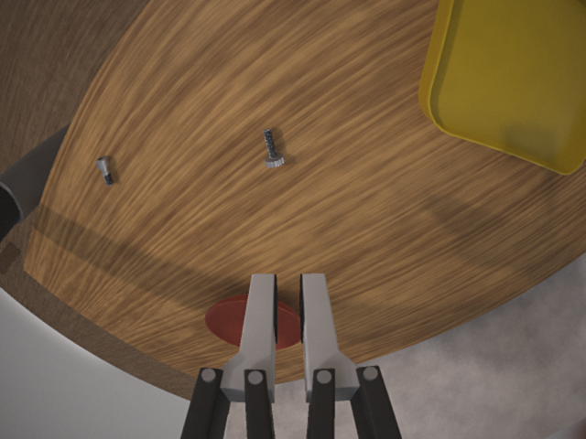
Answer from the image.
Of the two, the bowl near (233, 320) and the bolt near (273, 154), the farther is the bowl.
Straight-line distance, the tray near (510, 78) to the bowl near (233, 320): 501 mm.
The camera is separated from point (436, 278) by 378 mm.
